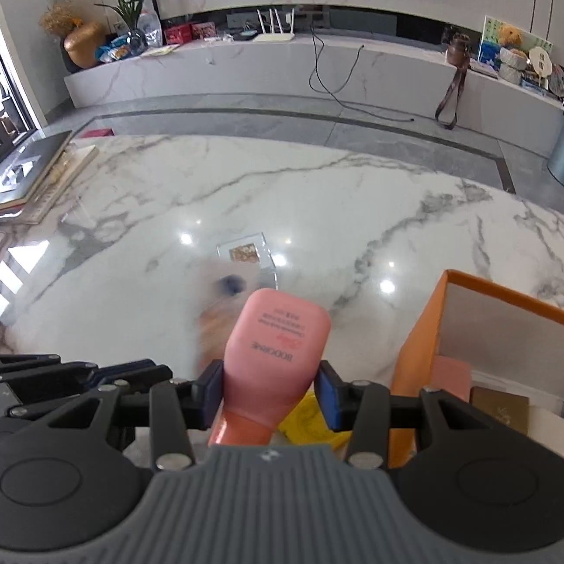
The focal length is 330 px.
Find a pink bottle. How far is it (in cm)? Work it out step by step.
Position in the image: (277, 345)
Endpoints: (223, 360), (308, 389)
Apparent size = √((308 - 223)² + (389 - 360)²) = 90 px
Actual size ≈ 3.7 cm
Distance = focal length · actual size / apparent size = 330 · 3.7 / 90 = 13.6 cm
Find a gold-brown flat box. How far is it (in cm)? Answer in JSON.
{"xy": [498, 408], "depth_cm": 19.3}
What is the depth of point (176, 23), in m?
1.503
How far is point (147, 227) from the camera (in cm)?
40.4
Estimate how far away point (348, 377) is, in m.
0.271
